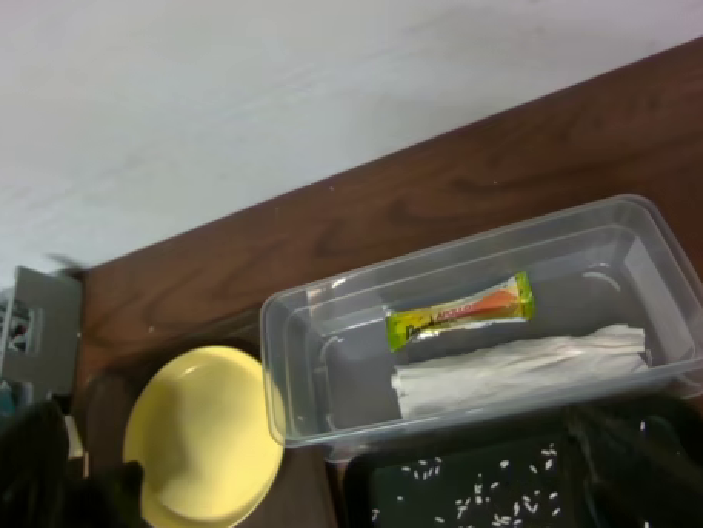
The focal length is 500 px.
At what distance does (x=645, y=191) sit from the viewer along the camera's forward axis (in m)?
0.489

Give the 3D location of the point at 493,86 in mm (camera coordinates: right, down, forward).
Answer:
(149, -188, 543)

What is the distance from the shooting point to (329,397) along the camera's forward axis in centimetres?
49.1

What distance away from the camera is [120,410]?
0.565m

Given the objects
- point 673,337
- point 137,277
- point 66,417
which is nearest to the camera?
point 673,337

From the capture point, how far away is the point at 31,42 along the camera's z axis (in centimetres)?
39.8

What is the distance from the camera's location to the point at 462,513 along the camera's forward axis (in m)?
0.418

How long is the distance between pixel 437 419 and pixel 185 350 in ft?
1.015

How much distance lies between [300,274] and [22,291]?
0.344 metres

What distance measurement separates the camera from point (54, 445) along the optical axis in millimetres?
90

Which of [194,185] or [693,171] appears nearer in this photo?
[693,171]

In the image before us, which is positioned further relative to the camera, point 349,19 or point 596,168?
point 596,168

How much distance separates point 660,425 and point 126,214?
584 millimetres

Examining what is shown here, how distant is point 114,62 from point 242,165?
0.580ft

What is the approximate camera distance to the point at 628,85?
1.779ft

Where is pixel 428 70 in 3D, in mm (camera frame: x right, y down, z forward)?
(76, -193, 505)

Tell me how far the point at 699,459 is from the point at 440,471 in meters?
0.187

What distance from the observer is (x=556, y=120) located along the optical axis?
0.551 meters

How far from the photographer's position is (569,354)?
0.426 m

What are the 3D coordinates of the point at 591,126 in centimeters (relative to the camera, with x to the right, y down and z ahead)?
(24.5, -14.1, 53.5)

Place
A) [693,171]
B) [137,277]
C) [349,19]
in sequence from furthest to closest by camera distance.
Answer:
[137,277] > [693,171] > [349,19]

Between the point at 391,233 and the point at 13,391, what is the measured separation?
46.3cm
